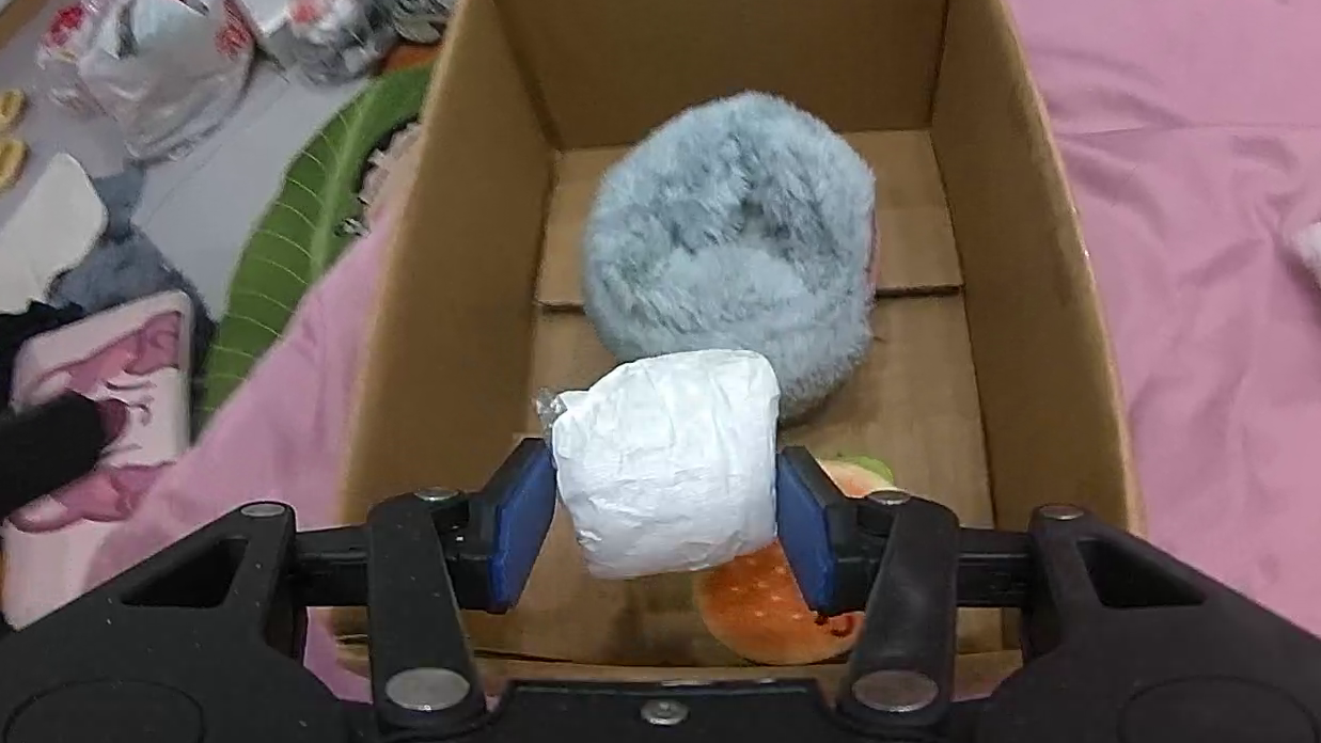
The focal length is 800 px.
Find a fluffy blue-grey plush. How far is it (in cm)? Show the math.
Location: (733, 233)
Edge pixels: (597, 193), (870, 288)
Span in pixels = sqrt((870 - 597)^2 + (288 - 193)^2) = 289 px
True span: about 7.6 cm
Depth = focal length * true span / span in pixels = 800 * 7.6 / 289 = 21.0 cm
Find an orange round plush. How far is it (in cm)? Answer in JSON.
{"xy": [750, 603], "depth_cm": 18.4}
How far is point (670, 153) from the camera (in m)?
0.212
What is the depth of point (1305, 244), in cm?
22.5
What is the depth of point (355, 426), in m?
0.163
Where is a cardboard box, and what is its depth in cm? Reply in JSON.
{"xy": [981, 392], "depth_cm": 23.1}
